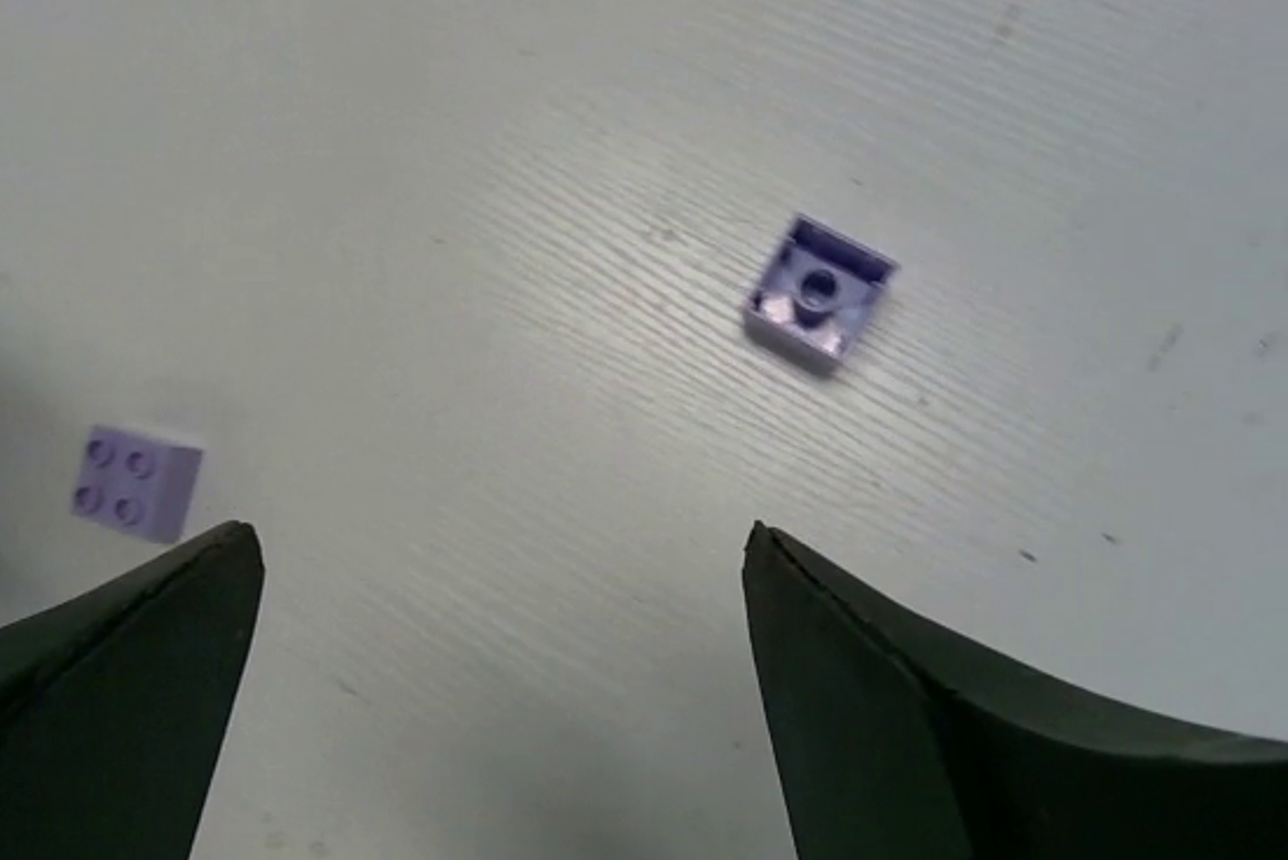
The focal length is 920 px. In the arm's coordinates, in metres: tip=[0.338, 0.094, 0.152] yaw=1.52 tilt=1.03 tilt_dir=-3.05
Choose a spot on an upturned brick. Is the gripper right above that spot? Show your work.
Upturned brick: at (820, 291)
Spot straight below the gripper: (615, 553)
Offset right in the picture: about 0.061 m
Offset up in the picture: about 0.075 m
Picture right, in the arm's axes = (cos(yaw), sin(yaw)) = (cos(1.52), sin(1.52)) = (0.051, 0.999)
Picture up, in the arm's axes = (-sin(yaw), cos(yaw)) = (-0.999, 0.051)
Move = offset right * picture right + offset up * picture up = 0.061 * (0.051, 0.999) + 0.075 * (-0.999, 0.051) = (-0.072, 0.065) m
New position = tip + move = (0.338, 0.094) + (-0.072, 0.065) = (0.266, 0.159) m
Distance to move = sqrt((-0.072)^2 + 0.065^2) = 0.097 m
Lined up (within 0.02 m)? 0.097 >= 0.02, so no
